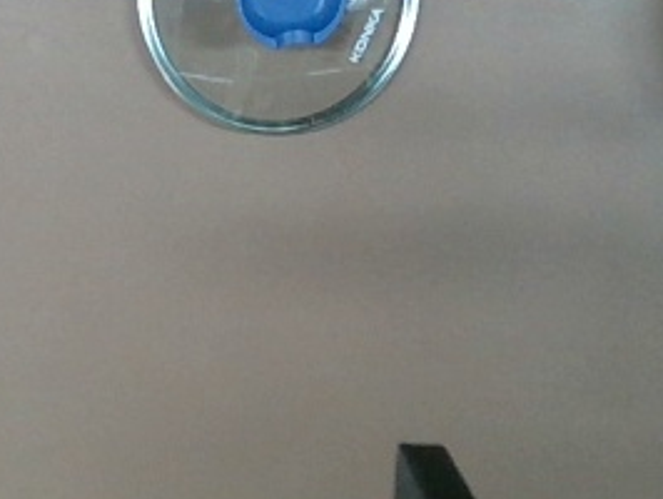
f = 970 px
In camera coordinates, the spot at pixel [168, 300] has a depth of 63.0 cm.
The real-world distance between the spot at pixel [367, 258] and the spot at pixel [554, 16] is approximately 19.4 cm.
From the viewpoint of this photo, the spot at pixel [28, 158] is 58.8 cm away.
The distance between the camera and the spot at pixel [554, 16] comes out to 62.7 cm.
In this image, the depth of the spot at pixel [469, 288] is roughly 66.5 cm.
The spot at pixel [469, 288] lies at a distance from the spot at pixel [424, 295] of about 3.0 cm.
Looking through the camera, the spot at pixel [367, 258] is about 64.7 cm away.
